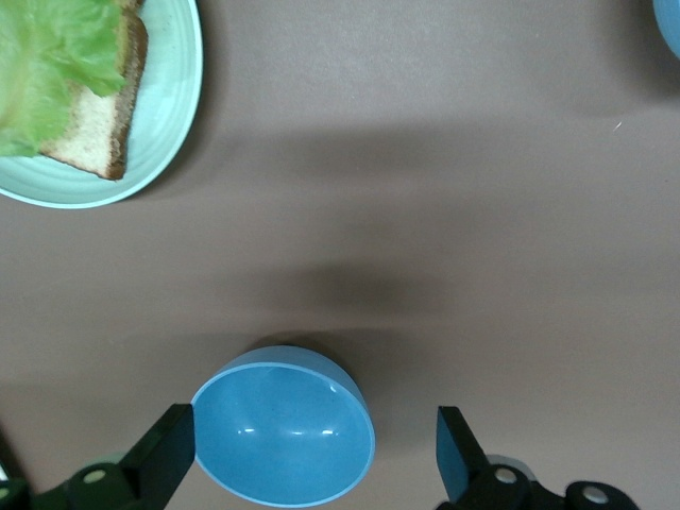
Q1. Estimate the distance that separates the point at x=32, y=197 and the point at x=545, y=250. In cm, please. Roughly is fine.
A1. Best guess: 35 centimetres.

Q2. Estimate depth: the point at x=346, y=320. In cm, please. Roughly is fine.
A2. It's roughly 31 centimetres from the lens.

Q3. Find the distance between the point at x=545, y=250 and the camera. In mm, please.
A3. Around 283 millimetres.

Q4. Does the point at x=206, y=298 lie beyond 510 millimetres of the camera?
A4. No.

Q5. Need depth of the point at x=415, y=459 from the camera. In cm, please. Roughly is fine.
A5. I'd say 36 centimetres.

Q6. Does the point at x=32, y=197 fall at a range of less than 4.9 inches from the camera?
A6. No.

